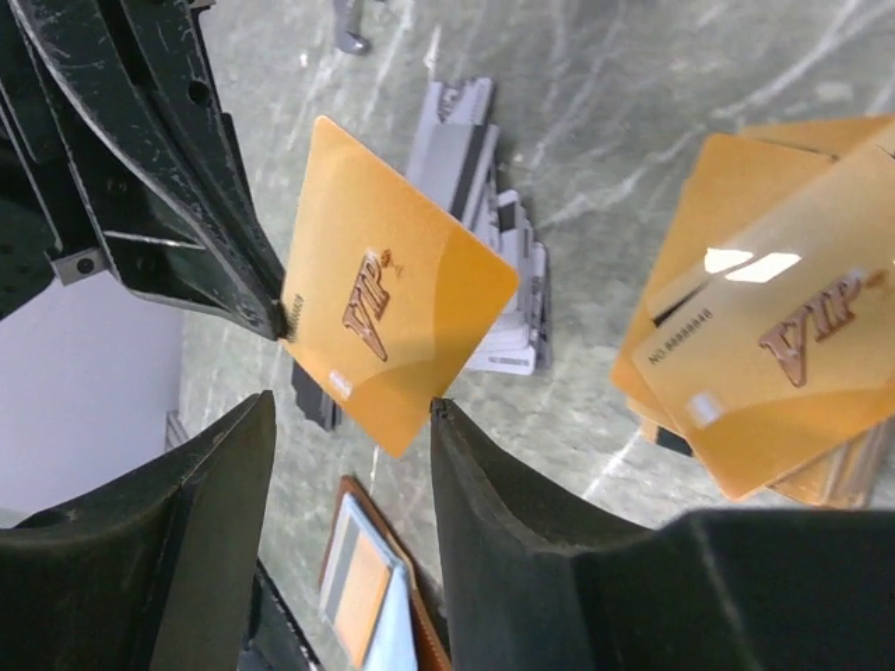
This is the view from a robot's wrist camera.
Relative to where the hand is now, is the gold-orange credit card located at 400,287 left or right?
Right.

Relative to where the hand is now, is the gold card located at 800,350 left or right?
Right.

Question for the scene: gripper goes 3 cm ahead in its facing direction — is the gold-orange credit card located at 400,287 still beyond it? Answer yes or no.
No.

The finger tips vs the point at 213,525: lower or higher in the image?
Higher.

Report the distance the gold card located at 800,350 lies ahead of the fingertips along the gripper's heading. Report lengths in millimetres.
16 mm.

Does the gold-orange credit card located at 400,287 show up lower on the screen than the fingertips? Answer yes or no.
No.

